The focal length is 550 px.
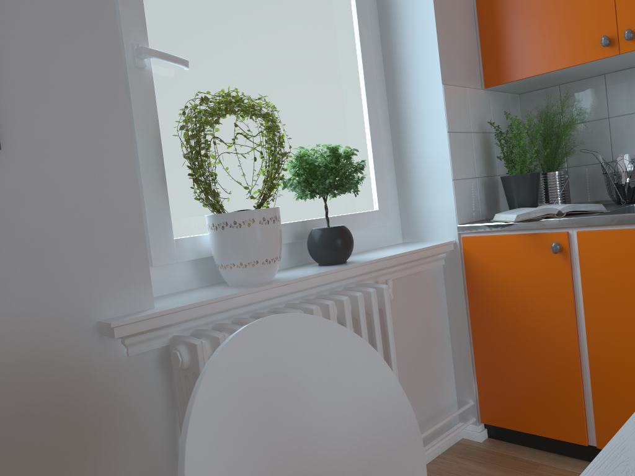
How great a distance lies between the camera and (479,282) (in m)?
2.11

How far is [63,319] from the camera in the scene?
1.18 metres

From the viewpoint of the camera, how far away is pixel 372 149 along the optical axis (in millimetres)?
2197

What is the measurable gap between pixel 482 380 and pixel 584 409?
1.22 feet

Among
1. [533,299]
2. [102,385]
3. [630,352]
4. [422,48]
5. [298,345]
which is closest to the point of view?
[298,345]

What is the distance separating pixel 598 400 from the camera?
1.85 metres

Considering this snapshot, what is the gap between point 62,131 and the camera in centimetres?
120

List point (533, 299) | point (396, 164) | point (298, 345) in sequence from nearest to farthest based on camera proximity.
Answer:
point (298, 345) < point (533, 299) < point (396, 164)

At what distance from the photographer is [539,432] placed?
2.01 metres

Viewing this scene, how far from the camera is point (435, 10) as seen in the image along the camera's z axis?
213 cm

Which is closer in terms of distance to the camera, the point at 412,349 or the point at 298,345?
the point at 298,345

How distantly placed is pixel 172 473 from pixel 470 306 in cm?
130

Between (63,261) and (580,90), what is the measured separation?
2219 mm

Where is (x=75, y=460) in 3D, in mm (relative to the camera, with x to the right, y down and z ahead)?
(-487, 494, 1187)

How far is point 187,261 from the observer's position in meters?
1.61

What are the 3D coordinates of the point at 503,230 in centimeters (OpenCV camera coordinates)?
(74, -1, 202)

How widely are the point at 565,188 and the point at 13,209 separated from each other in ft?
6.88

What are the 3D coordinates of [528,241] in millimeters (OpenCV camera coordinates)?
(811, 34, 1957)

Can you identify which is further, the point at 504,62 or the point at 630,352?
the point at 504,62

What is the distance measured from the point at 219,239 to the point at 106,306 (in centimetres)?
37

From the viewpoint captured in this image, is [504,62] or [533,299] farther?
[504,62]

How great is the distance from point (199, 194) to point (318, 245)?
18.0 inches

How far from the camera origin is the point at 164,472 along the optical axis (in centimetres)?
133
